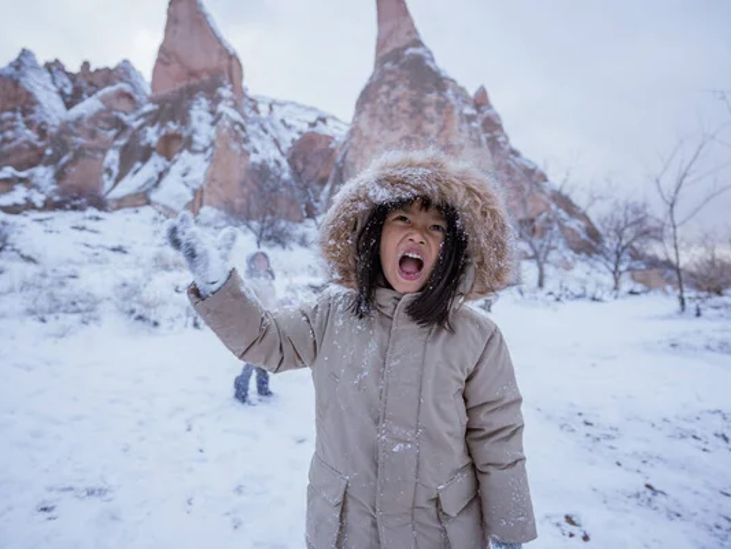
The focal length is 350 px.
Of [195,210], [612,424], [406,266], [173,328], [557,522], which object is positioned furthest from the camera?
[195,210]

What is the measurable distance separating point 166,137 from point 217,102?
177 inches

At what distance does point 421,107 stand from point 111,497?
76.4ft

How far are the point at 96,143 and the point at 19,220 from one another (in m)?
11.6

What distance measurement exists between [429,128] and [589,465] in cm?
2153

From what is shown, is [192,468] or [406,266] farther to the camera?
[192,468]

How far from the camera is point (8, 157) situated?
23721 mm

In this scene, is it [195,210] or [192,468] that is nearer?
[192,468]

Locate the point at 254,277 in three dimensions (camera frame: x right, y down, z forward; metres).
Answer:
(-1.27, 0.04, 4.01)

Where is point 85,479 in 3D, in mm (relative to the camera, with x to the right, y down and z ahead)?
(-1856, 1363, 2318)

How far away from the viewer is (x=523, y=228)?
17.5 metres

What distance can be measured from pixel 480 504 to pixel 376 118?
23894 millimetres

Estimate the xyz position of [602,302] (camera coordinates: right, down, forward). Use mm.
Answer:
(8216, 974, 12004)

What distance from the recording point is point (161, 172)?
22936mm

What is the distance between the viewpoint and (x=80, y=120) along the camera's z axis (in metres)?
25.2

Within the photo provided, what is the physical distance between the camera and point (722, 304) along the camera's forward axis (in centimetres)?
980

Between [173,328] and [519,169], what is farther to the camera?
[519,169]

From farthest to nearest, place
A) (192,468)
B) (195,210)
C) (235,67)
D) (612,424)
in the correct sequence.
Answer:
(235,67) > (195,210) > (612,424) > (192,468)

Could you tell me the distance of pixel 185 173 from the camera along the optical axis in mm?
22195

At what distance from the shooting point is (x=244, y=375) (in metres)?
3.56

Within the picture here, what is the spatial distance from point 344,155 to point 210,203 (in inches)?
379

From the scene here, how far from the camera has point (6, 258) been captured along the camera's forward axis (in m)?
9.02

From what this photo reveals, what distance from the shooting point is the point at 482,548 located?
120 cm
